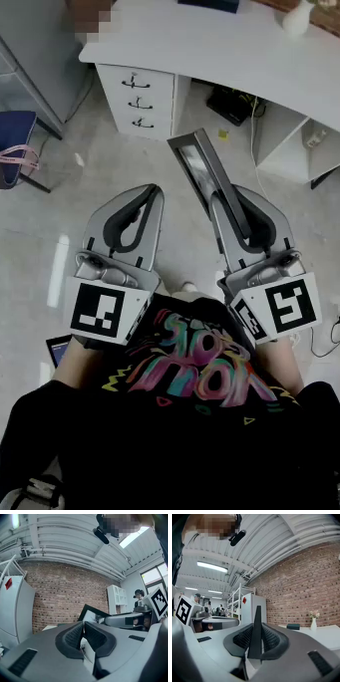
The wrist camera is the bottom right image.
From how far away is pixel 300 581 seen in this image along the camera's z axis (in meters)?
0.857

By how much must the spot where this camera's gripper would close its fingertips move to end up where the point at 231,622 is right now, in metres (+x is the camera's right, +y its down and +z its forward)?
(-0.069, 0.019, 0.023)

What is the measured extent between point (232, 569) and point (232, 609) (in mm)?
1912

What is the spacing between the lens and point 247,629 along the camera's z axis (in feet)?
0.261

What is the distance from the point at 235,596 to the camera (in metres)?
2.456

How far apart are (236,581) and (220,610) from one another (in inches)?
119.34

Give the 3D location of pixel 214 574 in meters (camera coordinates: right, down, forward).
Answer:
(-2.385, -1.337, 2.238)

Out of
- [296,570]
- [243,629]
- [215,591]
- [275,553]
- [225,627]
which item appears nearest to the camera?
[243,629]

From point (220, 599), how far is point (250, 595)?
5034 millimetres

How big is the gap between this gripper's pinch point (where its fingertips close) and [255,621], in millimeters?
7

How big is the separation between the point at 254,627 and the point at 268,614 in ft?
4.766

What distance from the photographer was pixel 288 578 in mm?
1085

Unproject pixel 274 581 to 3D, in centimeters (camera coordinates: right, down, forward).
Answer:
(55.5, -50.9, 143.0)

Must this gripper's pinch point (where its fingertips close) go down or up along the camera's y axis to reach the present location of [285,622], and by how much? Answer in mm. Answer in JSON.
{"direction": "down", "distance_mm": 538}

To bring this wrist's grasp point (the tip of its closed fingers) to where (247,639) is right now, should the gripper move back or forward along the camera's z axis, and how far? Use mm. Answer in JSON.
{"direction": "back", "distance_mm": 32}

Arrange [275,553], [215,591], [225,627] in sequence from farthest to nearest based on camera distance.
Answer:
[215,591] → [275,553] → [225,627]

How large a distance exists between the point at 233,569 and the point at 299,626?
9.980ft

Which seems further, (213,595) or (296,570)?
(213,595)

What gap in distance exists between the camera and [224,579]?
280.9cm

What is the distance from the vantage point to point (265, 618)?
135.9 cm

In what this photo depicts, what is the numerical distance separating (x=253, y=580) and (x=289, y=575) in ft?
5.255

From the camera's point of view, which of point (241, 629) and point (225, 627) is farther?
point (225, 627)

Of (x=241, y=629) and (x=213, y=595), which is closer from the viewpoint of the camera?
(x=241, y=629)

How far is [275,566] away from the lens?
1.454 metres

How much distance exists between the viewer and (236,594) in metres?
2.240

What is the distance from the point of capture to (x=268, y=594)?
152.3cm

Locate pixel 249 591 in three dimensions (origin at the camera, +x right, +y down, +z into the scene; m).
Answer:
(-0.268, -0.267, 1.962)
